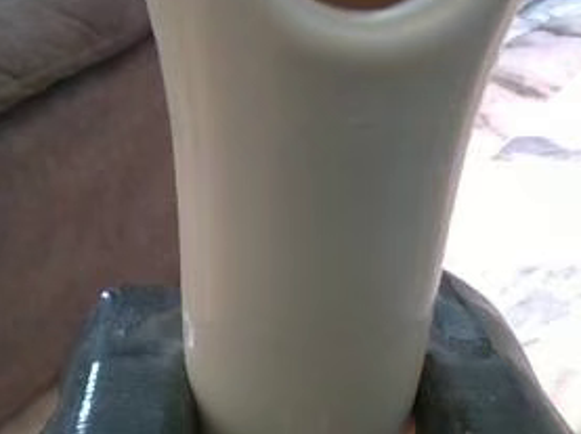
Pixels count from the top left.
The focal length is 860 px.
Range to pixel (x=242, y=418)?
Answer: about 68 millimeters
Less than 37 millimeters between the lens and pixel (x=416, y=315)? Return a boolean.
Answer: false
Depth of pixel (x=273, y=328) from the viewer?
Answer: about 63 millimeters
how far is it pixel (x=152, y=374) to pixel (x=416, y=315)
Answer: about 22 millimeters
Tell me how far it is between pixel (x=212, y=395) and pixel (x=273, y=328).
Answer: about 10 millimeters
